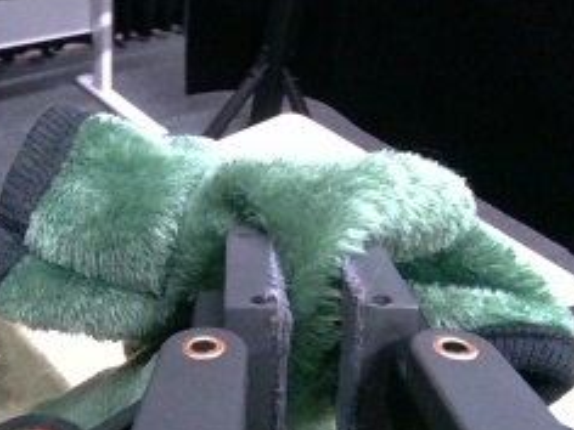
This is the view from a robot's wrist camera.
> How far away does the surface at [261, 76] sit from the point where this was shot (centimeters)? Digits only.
180.2
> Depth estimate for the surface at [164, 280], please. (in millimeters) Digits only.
113
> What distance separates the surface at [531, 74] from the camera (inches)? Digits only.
48.3
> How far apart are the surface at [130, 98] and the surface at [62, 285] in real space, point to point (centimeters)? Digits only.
203.1
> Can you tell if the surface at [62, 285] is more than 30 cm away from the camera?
no
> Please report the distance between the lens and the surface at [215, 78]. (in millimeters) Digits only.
1836
